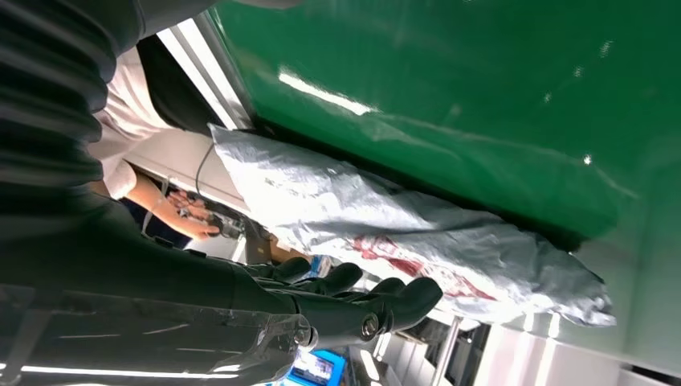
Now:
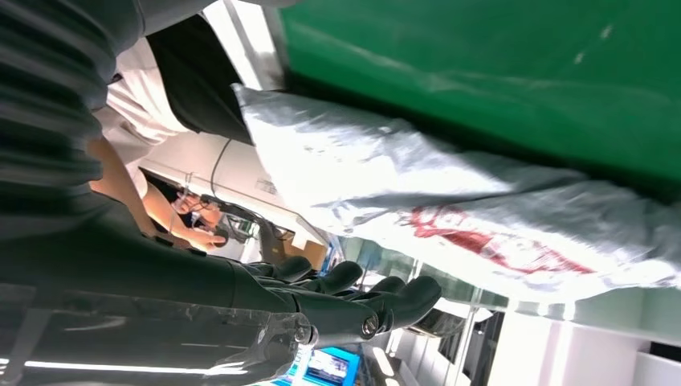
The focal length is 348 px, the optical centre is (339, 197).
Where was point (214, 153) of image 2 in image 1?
[200, 152]
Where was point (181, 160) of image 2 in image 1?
[166, 156]
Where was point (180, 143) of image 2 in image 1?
[165, 140]
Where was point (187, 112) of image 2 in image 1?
[170, 110]
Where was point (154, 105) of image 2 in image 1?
[137, 101]
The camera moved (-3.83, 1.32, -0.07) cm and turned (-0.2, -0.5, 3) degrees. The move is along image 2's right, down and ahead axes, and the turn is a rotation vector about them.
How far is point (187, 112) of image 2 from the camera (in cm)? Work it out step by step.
Match in image 1: (170, 110)
Lens distortion: small
Corrected for the turn = (170, 110) rotated by (0.2, 0.5, -3) degrees = (169, 118)
Disparity in x = 169 − 187 = -18 px
Pixels from centre = 169 − 339 = -170 px
Depth = (focal length × move right − pixels from centre × move ahead) ÷ disparity = (348 × (-3.83) − (-170) × (-0.07)) ÷ (-18) = (-1332.84 − 11.9) ÷ (-18) = -1344.74 ÷ (-18) = 74.7 cm
